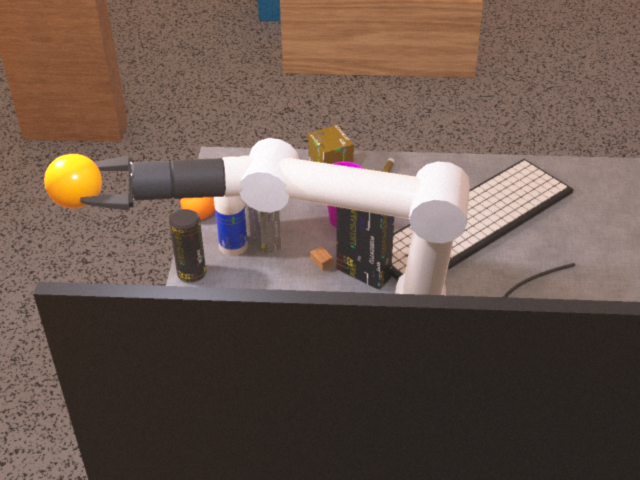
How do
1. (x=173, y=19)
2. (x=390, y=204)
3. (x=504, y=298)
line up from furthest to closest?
(x=173, y=19), (x=390, y=204), (x=504, y=298)

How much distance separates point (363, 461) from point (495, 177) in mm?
842

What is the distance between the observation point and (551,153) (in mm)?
3327

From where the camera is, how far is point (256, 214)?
1737 mm

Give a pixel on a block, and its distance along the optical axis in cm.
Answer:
[322,258], 174.5 cm

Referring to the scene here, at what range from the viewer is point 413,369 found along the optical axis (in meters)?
1.122

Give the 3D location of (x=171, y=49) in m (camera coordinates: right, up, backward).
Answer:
(-0.596, 0.765, -3.873)

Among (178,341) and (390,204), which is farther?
(390,204)

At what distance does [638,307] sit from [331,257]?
0.771 metres

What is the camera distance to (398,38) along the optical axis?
359.2cm

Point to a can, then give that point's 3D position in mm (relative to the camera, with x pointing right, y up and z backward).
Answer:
(187,245), at (-229, -10, -1669)

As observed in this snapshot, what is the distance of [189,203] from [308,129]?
1674mm

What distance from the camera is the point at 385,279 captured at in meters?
1.716

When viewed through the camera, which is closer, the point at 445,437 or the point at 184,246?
the point at 445,437

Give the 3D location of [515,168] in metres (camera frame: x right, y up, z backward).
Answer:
(0.394, 0.144, -1.943)

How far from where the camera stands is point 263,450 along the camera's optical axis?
49.01 inches

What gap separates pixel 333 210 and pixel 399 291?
1.163 feet

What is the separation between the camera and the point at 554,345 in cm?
108.1

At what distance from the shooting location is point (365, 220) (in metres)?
1.628
